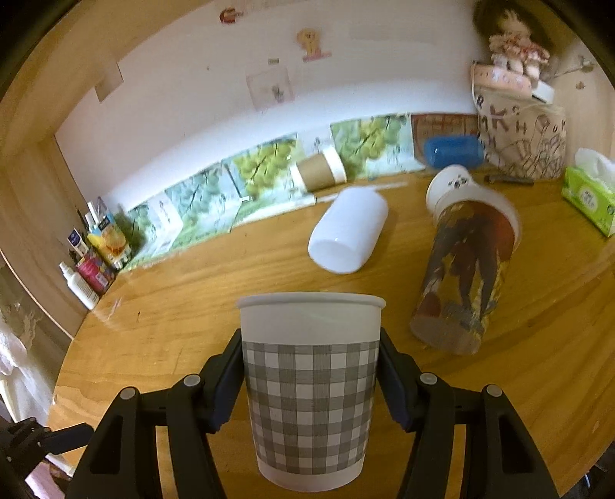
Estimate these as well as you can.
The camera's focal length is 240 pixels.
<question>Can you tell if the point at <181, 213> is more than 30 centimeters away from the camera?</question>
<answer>Yes.</answer>
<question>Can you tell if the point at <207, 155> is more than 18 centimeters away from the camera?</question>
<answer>Yes.</answer>
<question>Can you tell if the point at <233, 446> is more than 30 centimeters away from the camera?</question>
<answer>No.</answer>
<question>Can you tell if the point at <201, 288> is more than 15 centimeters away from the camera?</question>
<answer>Yes.</answer>
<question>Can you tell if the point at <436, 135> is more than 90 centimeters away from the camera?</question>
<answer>No.</answer>
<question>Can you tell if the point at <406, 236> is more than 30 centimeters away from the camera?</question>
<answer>No.</answer>
